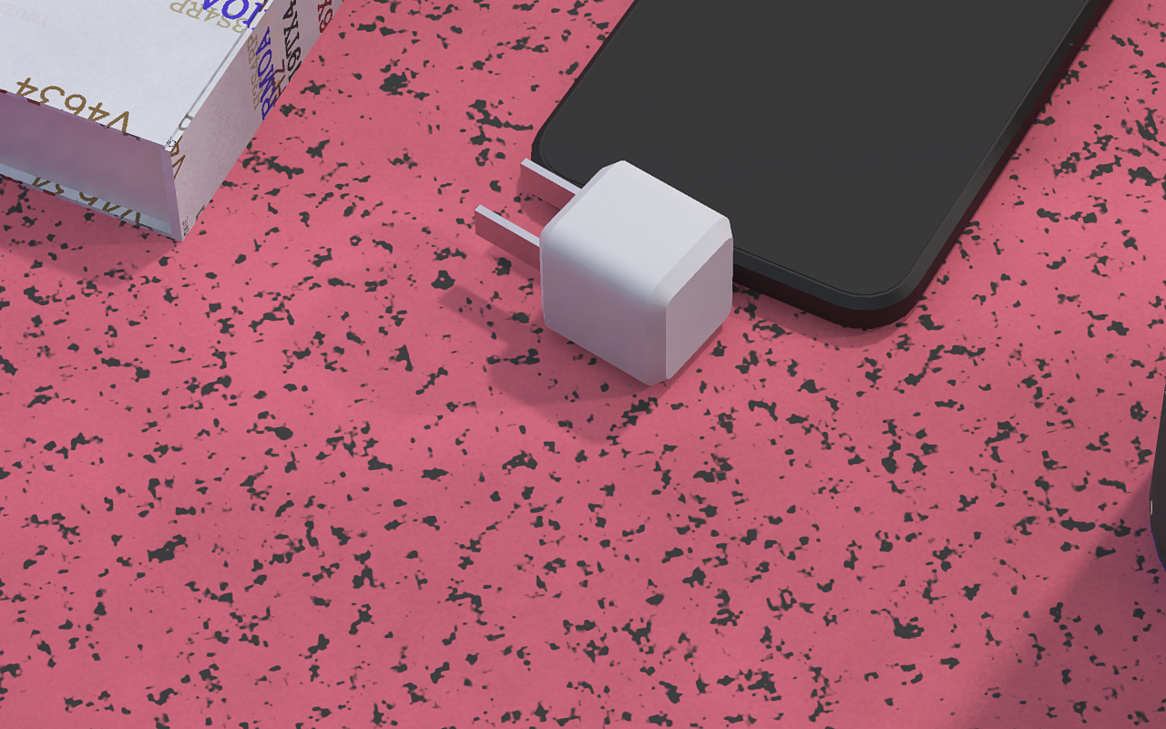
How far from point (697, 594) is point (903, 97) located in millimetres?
106

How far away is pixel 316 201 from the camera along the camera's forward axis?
0.759 metres

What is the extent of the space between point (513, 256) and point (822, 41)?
0.068 metres

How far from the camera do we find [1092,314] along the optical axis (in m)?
0.741

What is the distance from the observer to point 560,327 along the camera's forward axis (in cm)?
73.5

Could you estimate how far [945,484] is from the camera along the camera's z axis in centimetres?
72.0

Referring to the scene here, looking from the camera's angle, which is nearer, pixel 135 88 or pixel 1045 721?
pixel 1045 721

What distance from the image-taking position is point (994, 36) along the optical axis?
0.770 m

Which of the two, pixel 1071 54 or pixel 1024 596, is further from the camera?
pixel 1071 54

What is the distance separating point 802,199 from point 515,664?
0.102 meters

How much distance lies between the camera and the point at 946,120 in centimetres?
75.8

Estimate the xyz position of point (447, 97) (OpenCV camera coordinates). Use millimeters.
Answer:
(-24, -47, 774)

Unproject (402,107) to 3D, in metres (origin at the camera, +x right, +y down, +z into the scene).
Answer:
(-0.032, -0.045, 0.772)

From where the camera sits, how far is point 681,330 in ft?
2.379

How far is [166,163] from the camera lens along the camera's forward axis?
2.424 ft

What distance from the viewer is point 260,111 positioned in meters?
0.768

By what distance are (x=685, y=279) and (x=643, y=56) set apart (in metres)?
0.065

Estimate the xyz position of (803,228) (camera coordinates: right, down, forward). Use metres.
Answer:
(0.037, -0.023, 0.743)

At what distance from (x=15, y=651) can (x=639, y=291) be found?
11.6 centimetres

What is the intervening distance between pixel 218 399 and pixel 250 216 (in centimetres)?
4.0
